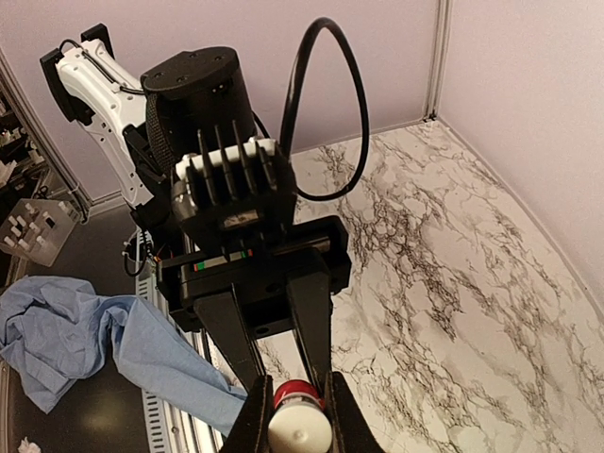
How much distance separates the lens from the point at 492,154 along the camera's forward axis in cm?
70.4

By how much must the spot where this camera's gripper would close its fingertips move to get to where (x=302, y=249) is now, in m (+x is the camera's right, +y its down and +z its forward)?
(0.003, -0.039, 0.065)

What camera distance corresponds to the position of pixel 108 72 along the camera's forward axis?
10.84 inches

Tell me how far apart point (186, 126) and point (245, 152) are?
9.6cm

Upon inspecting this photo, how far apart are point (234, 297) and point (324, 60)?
709 mm

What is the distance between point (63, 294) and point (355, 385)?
57.3cm

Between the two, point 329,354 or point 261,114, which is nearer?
point 329,354

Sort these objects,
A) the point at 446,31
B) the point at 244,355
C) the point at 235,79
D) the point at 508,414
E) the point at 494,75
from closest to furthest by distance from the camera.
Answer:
1. the point at 244,355
2. the point at 235,79
3. the point at 508,414
4. the point at 494,75
5. the point at 446,31

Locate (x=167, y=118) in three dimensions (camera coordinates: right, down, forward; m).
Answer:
(-0.066, -0.055, 0.155)

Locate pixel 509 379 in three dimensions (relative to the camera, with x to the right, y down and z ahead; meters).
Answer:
(0.344, 0.249, 0.400)

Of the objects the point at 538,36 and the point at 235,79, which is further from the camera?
the point at 538,36

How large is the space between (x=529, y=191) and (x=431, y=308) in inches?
15.31

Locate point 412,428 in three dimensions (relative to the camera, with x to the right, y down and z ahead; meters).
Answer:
(0.172, 0.297, 0.386)

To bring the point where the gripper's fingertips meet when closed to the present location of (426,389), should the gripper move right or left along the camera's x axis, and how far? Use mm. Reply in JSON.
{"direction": "right", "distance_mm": 198}

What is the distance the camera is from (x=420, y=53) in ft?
2.49

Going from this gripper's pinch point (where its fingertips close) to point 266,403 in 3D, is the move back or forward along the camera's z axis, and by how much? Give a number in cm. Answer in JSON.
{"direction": "back", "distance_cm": 1.8}

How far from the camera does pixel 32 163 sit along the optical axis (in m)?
0.96

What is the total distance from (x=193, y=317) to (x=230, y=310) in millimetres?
29

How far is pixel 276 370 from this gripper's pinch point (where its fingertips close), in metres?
0.42

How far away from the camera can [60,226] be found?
0.69 metres

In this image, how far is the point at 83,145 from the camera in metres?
0.66

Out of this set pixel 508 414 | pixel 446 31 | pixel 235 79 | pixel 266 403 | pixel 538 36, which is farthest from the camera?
pixel 446 31

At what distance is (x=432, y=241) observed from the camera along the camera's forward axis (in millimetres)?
589

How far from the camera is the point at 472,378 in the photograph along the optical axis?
41.6 cm

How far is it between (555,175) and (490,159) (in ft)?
0.69

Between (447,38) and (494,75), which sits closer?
(494,75)

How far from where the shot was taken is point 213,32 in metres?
0.59
